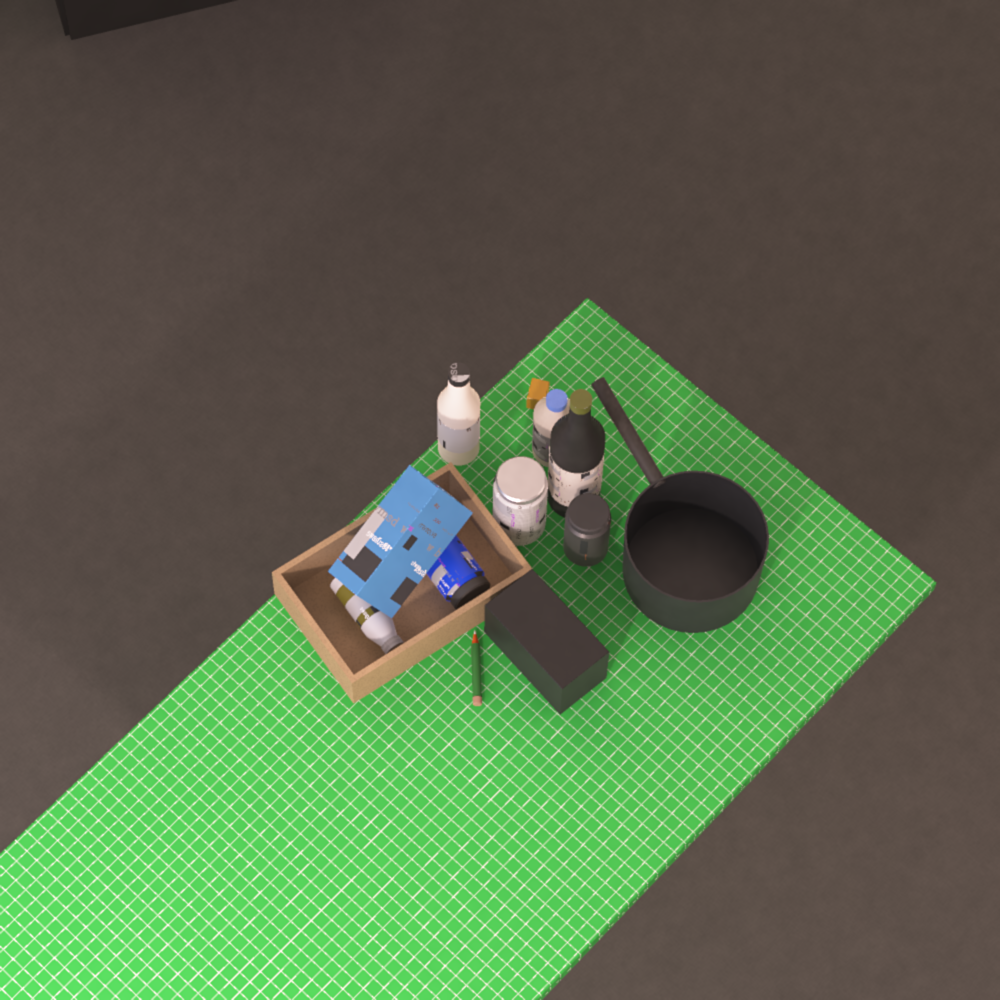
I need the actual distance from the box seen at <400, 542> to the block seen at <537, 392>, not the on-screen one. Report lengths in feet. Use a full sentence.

The estimated distance from the block seen at <537, 392> to the box seen at <400, 542> is 1.3 ft.

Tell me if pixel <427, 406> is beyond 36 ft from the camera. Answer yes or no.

no

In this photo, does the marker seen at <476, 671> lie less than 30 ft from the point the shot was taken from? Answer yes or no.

yes

